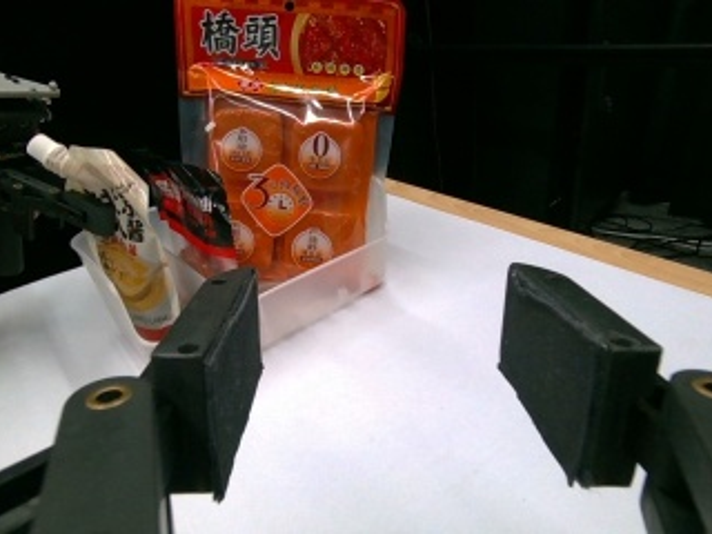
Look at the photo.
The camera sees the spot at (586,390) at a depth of 73 millimeters.
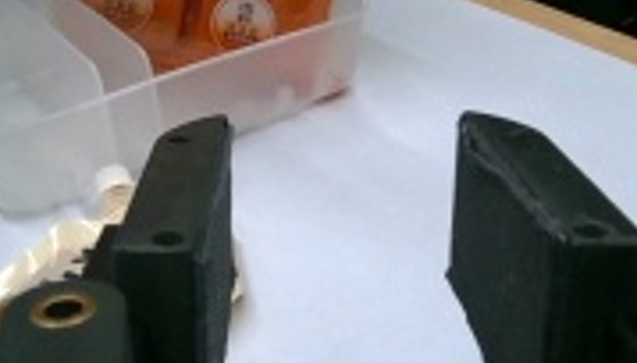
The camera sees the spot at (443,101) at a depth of 436 millimeters.
